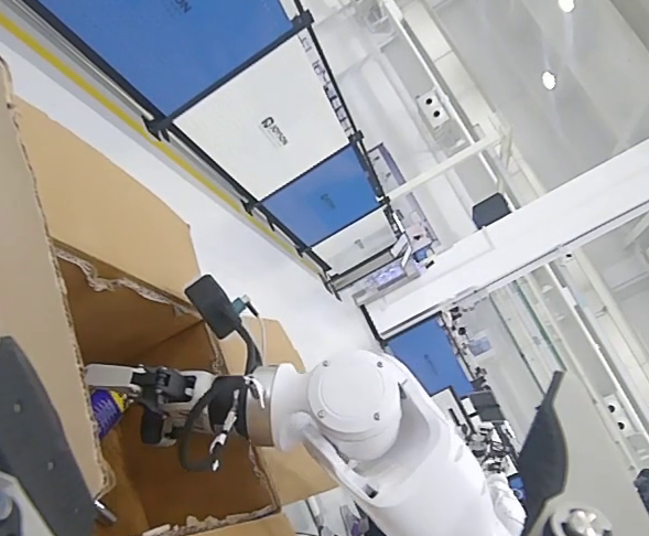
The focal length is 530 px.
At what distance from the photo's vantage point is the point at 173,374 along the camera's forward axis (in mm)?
466

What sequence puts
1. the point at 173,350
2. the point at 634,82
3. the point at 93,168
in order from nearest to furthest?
the point at 93,168, the point at 173,350, the point at 634,82

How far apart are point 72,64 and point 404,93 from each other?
498.6cm

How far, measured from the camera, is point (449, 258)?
6.377 m

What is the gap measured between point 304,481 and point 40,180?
0.384m

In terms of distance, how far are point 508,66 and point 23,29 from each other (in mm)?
6366

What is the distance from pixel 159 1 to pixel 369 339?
15.207 feet

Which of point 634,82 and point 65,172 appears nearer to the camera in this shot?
point 65,172

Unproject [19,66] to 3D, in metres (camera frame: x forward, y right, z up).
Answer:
(2.193, -1.258, 0.832)

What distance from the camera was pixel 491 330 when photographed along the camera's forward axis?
7282mm

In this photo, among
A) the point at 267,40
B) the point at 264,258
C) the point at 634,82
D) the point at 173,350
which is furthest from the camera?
the point at 634,82

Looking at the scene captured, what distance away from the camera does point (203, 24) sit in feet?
9.488

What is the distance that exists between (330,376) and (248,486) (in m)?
0.151

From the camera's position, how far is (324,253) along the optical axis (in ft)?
18.710

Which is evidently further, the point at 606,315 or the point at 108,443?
the point at 606,315

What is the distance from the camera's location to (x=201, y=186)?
3.730m

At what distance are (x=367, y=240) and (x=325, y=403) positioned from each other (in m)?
5.468

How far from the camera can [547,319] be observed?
7.299 m

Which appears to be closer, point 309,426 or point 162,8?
point 309,426

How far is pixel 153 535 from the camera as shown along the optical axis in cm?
32.0

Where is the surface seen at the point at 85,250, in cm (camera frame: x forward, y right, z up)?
(42.1, -19.4, 1.5)

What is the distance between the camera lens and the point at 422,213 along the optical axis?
6.922 m

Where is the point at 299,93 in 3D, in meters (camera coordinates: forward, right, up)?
(3.642, -0.169, 1.133)
